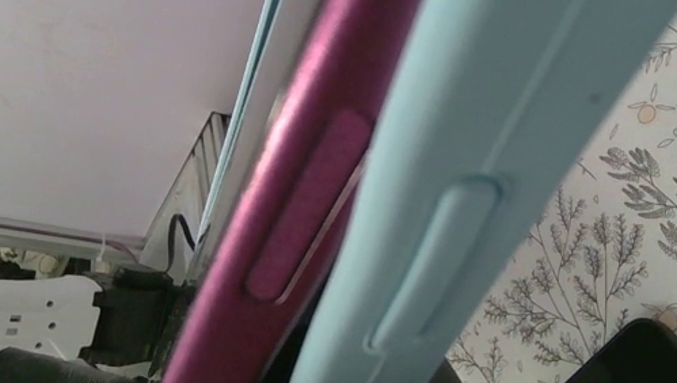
Question: Out of the surface at [115, 325] and the surface at [305, 261], which one is the farther away?
Answer: The surface at [115, 325]

Question: From the camera, how far is the light blue phone case at [536, 93], in mm?
Answer: 47 millimetres

Question: Estimate the distance between the camera and the surface at [565, 257]. (in mm)
Answer: 308 millimetres

Question: From where the camera stands, is the surface at [97, 11] or the surface at [636, 135] closer?
Answer: The surface at [636, 135]

